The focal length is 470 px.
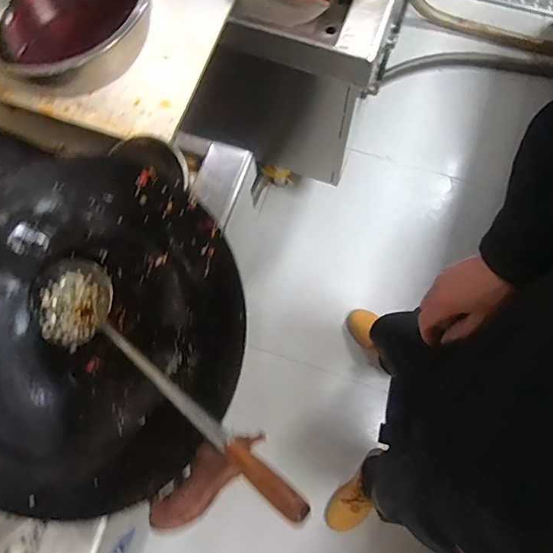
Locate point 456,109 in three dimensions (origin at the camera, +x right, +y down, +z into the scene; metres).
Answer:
(0.636, -0.590, 1.655)

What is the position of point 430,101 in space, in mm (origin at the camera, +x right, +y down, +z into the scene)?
(547, -623, 1663)

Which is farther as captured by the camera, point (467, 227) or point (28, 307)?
point (467, 227)

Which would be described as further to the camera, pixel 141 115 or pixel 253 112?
pixel 253 112

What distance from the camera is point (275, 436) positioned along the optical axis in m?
1.487

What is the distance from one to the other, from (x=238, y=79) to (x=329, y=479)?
4.059ft

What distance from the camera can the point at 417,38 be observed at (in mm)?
1802

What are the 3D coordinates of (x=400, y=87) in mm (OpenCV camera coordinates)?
(439, -668, 1655)

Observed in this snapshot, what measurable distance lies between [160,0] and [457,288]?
76.6cm

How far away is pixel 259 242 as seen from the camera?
156.7 cm

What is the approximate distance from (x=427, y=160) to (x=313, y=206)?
1.436 feet

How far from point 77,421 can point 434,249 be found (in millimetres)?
1372

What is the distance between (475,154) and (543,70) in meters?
0.432

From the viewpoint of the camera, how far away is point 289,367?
4.963 feet

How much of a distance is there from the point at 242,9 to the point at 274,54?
0.281m

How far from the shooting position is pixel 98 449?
62.3 centimetres

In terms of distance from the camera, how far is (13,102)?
0.870 metres

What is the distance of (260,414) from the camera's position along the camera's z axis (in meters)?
1.484

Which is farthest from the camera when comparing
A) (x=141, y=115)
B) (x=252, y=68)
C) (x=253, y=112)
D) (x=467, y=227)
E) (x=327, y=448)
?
(x=467, y=227)

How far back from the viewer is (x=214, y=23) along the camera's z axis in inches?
34.11

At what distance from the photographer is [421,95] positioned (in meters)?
1.667

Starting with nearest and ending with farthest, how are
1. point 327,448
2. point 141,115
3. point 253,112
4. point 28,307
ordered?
1. point 28,307
2. point 141,115
3. point 253,112
4. point 327,448

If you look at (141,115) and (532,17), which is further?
(532,17)
